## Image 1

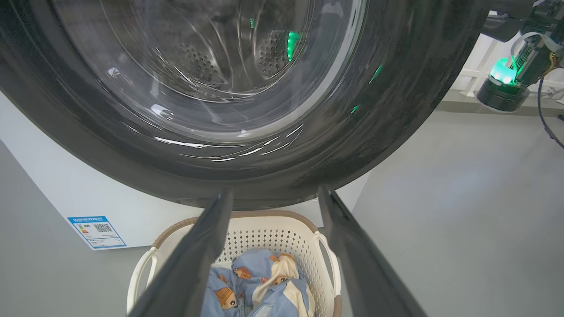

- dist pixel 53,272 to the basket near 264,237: 43 cm
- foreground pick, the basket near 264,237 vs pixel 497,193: The basket near 264,237
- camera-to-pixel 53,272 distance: 41 cm
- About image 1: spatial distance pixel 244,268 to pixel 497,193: 90 cm
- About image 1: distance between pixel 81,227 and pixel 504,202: 117 cm
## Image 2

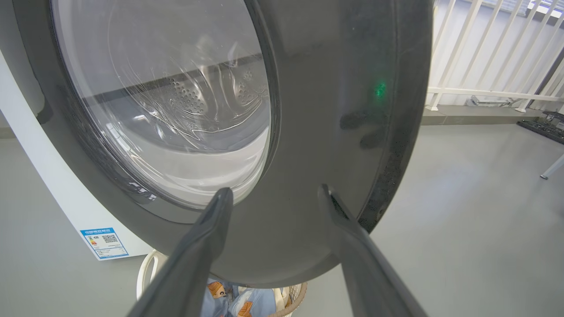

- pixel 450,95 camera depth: 159 cm
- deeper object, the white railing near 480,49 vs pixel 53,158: The white railing near 480,49
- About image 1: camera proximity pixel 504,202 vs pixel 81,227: Pixel 81,227
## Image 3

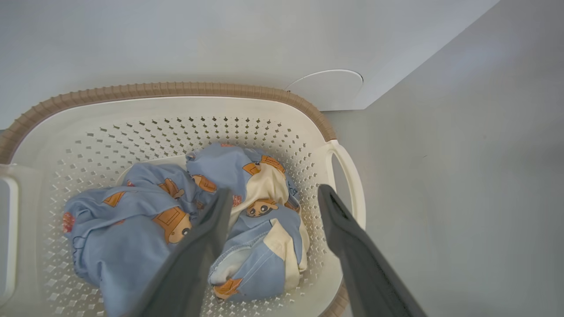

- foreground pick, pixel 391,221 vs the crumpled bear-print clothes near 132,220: The crumpled bear-print clothes near 132,220
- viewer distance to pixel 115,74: 18 cm
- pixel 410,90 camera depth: 43 cm
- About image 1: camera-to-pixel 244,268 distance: 41 cm
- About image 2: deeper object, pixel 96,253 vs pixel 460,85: Pixel 460,85
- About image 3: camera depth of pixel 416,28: 19 cm
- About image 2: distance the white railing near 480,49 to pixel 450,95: 34 cm
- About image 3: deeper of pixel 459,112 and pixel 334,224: Pixel 459,112
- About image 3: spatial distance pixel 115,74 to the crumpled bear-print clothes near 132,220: 13 cm
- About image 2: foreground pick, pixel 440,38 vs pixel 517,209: Pixel 517,209
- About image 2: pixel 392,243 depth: 63 cm
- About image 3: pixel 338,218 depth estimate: 8 cm
